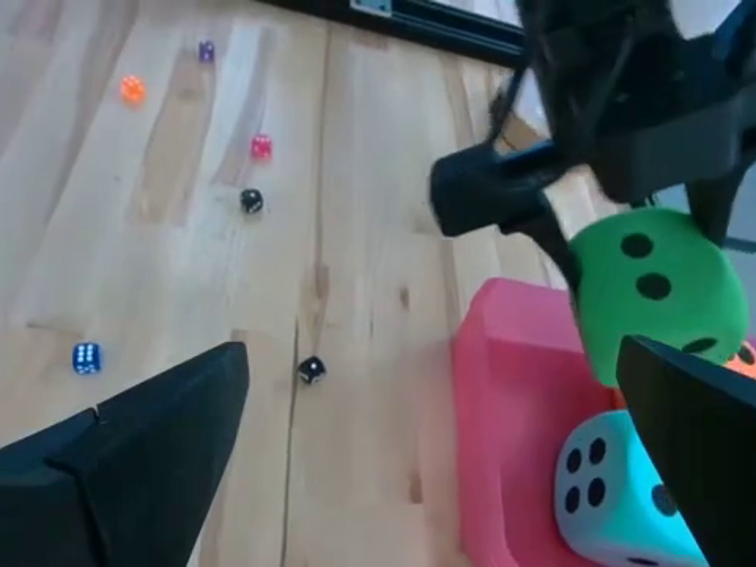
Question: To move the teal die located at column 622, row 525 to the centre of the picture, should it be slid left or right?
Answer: Left.

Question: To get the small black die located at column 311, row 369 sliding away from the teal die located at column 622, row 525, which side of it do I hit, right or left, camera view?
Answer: Right.

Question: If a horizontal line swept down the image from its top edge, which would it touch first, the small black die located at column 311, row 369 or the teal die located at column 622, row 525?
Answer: The small black die.

